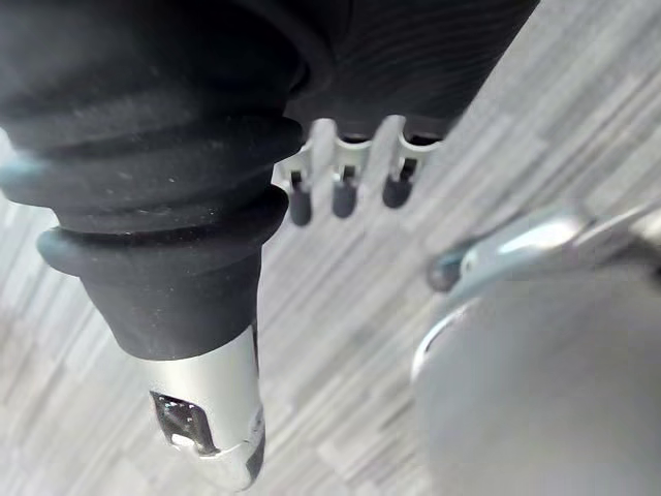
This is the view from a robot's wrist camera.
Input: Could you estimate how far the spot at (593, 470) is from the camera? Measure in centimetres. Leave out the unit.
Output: 12.8
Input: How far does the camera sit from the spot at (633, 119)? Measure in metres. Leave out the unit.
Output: 0.419
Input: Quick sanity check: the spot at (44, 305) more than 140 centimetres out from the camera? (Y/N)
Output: N.
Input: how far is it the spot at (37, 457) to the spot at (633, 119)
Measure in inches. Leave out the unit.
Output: 60.1
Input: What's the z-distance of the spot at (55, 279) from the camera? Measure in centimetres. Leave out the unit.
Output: 76.8
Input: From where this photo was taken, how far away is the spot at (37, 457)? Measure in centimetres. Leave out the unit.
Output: 86.2
